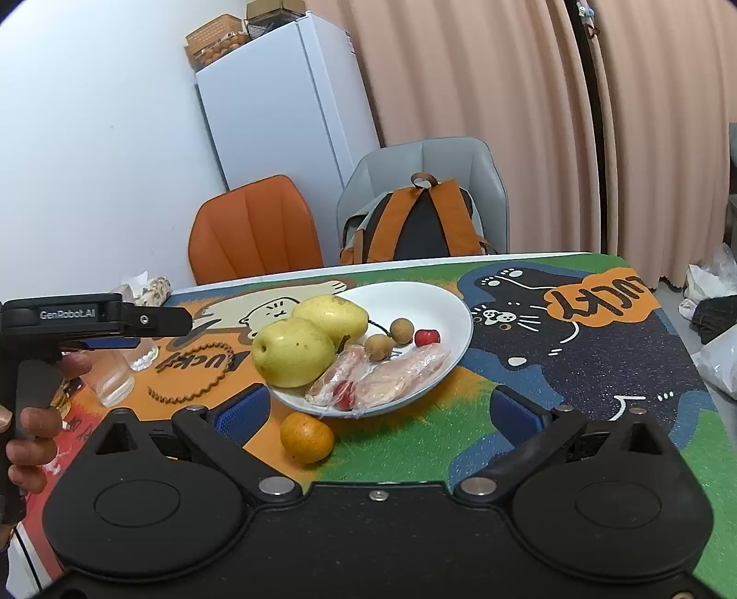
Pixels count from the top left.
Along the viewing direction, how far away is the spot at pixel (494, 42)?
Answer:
1.080 m
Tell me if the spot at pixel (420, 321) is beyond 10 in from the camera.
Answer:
yes
